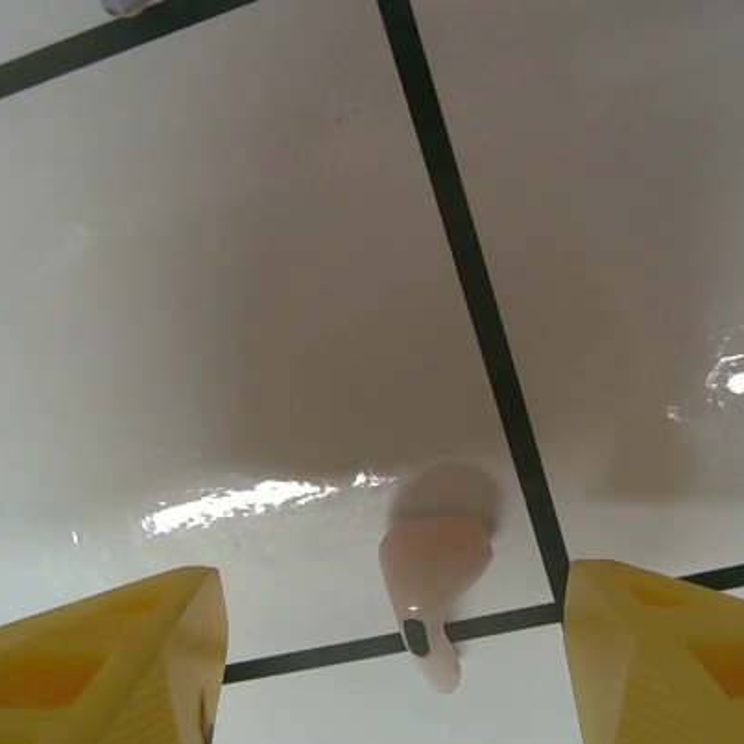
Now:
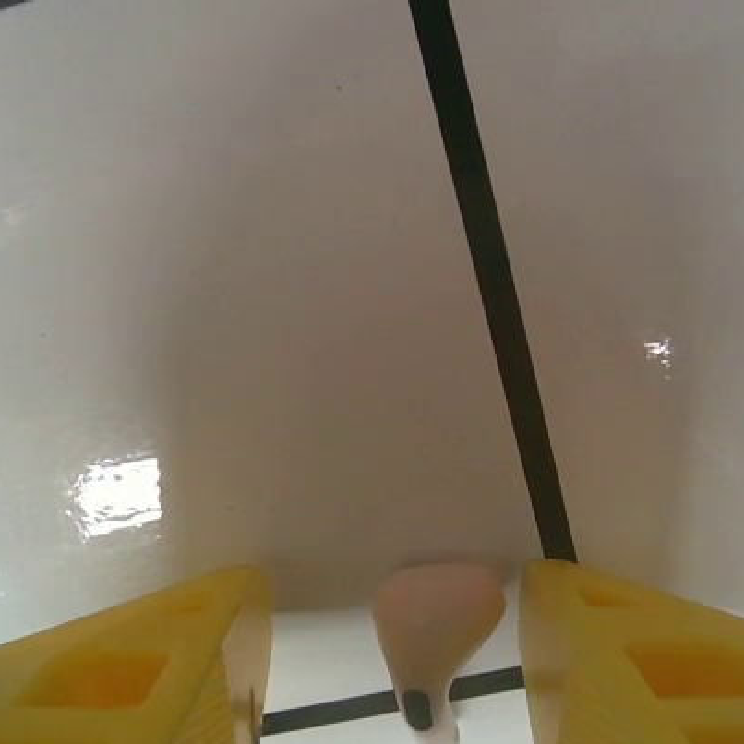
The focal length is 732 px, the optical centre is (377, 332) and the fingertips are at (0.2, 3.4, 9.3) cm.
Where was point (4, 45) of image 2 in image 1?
[70, 100]
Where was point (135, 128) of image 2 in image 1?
[174, 163]
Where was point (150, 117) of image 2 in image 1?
[186, 154]
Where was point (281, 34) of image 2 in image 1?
[289, 81]
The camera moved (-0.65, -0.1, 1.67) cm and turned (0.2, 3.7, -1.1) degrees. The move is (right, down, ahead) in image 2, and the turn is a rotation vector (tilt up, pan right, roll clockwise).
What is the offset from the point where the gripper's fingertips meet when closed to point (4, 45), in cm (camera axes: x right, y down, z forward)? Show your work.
Match in image 1: (70, 100)
Lens distortion: small
Corrected for the turn = (70, 100) rotated by (-0.2, -3.7, 1.1) degrees = (18, 89)
Shift in y = 89 - 45 = 44 px
Pixels from centre = 89 - 332 = -243 px
Depth = (focal length * move down - pixels from centre * move ahead) / shift = (732 * (-0.1) - (-243) * 1.67) / 44 = (-73.2 - (-405.81)) / 44 = 332.61 / 44 = 7.6 cm
Right of the camera = (x - centre x) * depth / focal length = (4 - 377) * 7.6 / 732 = -3.9 cm
Down from the camera = (y - centre y) * depth / focal length = (45 - 332) * 7.6 / 732 = -3.0 cm
Offset = (right, down, depth) - fingertips = (-3.9, -3.0, 7.6) - (0.2, 3.4, 9.3) = (-4.1, -6.4, -1.7) cm
Is that point where the fingertips would close? no
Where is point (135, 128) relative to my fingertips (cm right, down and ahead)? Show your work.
Match in image 1: (174, 163)
Lens distortion: small
Corrected for the turn = (174, 163) rotated by (-0.2, -3.7, 1.1) degrees = (126, 158)
Shift in y = 158 - 128 = 30 px
Pixels from centre = 158 - 332 = -174 px
Depth = (focal length * move down - pixels from centre * move ahead) / shift = (732 * (-0.1) - (-174) * 1.67) / 30 = (-73.2 - (-290.58)) / 30 = 217.38 / 30 = 7.2 cm
Right of the camera = (x - centre x) * depth / focal length = (135 - 377) * 7.2 / 732 = -2.4 cm
Down from the camera = (y - centre y) * depth / focal length = (128 - 332) * 7.2 / 732 = -2.0 cm
Offset = (right, down, depth) - fingertips = (-2.4, -2.0, 7.2) - (0.2, 3.4, 9.3) = (-2.6, -5.4, -2.1) cm
Is that point where the fingertips would close? no
